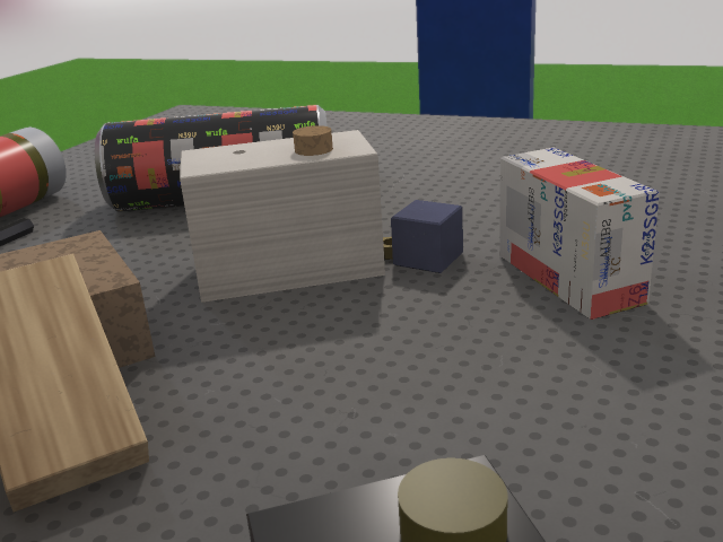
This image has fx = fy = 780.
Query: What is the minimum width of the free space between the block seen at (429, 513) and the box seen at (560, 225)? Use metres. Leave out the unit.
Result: 0.124
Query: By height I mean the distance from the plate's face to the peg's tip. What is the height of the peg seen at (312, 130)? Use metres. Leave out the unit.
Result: 0.009
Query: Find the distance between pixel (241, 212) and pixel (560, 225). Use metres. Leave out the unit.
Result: 0.137
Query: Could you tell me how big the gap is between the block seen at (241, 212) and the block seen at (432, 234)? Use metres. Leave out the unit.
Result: 0.006
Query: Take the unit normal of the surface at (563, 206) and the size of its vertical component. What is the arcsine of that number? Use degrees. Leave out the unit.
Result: 0
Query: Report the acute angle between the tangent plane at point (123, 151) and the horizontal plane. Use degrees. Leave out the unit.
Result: 55
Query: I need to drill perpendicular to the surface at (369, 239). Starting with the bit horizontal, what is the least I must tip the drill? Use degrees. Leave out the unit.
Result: 0
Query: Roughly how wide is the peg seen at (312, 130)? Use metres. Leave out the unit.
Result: 0.017
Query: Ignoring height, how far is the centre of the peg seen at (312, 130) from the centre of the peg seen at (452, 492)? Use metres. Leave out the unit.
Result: 0.208
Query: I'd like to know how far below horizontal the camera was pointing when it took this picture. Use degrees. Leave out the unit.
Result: 25
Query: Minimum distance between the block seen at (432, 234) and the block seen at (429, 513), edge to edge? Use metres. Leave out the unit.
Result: 0.162
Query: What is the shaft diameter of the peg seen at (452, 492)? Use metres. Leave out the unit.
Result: 0.025
